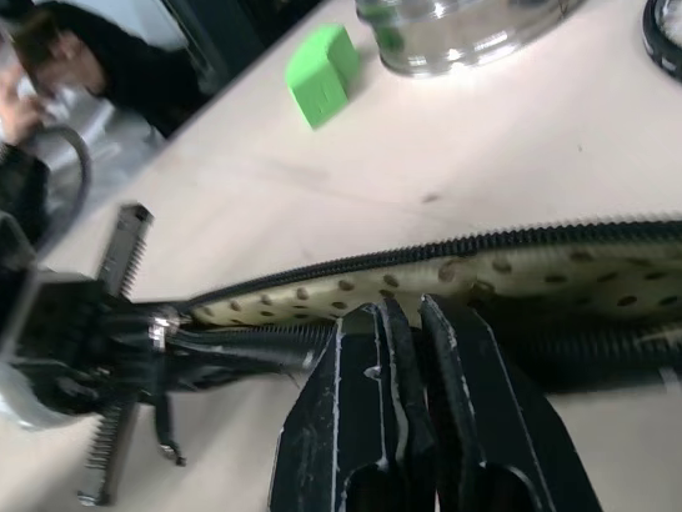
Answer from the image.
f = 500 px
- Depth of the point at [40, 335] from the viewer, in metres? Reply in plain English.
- The point at [40, 335] has a depth from the camera of 0.159 metres.
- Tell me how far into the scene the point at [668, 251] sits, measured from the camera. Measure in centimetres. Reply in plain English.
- Measured from the camera, the point at [668, 251] is 7.8 centimetres away.
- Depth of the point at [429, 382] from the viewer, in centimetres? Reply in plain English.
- In camera coordinates, the point at [429, 382] has a depth of 7.3 centimetres.
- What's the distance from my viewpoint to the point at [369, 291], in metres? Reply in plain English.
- From where the picture was taken, the point at [369, 291] is about 0.107 metres away.
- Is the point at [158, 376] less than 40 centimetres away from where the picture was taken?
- Yes
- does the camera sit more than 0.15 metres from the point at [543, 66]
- Yes
